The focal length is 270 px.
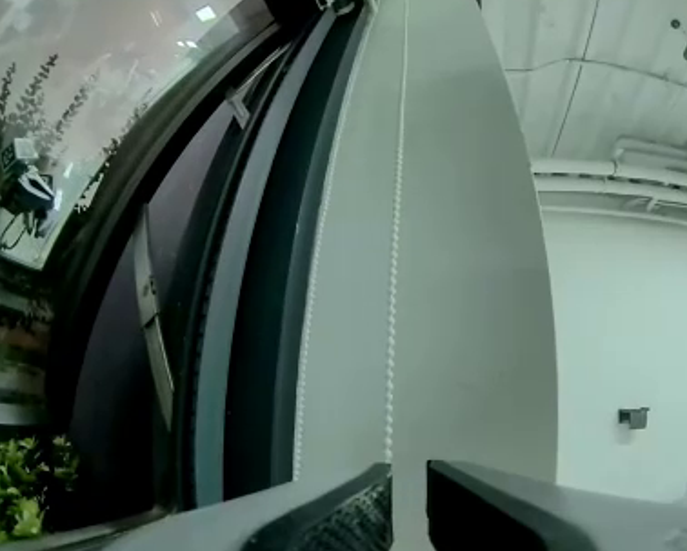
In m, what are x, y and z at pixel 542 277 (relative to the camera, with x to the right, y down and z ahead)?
(0.166, -0.005, 0.195)

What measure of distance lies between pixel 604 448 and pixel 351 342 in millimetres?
1890

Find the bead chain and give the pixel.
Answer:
(391, 326)

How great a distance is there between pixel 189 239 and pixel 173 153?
16.4cm

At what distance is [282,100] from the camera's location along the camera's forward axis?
1.014 feet

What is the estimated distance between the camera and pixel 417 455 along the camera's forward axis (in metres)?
0.18

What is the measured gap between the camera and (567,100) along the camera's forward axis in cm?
120.9

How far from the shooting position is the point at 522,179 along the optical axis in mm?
238

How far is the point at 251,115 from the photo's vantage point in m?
0.30

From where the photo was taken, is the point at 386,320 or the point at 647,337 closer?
the point at 386,320

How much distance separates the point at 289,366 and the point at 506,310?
192mm

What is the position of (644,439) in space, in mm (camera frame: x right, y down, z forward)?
(1788, 904, 833)

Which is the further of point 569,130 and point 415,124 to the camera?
point 569,130

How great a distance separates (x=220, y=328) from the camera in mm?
214

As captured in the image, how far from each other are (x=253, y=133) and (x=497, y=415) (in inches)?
13.58

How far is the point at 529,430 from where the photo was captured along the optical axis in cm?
15.4

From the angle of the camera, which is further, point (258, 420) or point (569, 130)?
point (569, 130)

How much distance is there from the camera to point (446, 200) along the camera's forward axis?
10.18 inches
